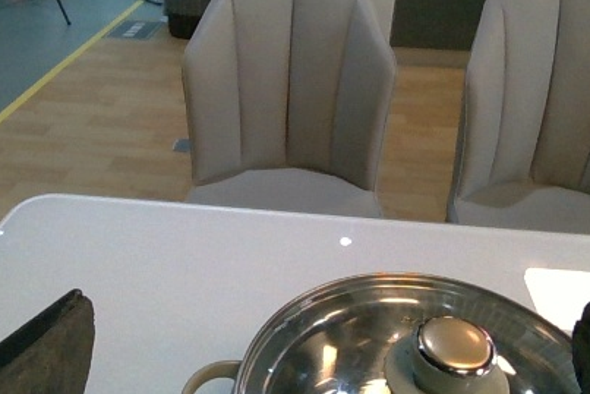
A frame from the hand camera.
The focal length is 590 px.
Seen from the wrist camera, the lid knob at pixel <454, 355> sits off the gripper axis vertically, at 0.158m down.
Measured from the camera, the lid knob at pixel <454, 355> is 0.306m away.
The lateral move that lines the hand up with the lid knob at pixel <454, 355> is 0.085m right.
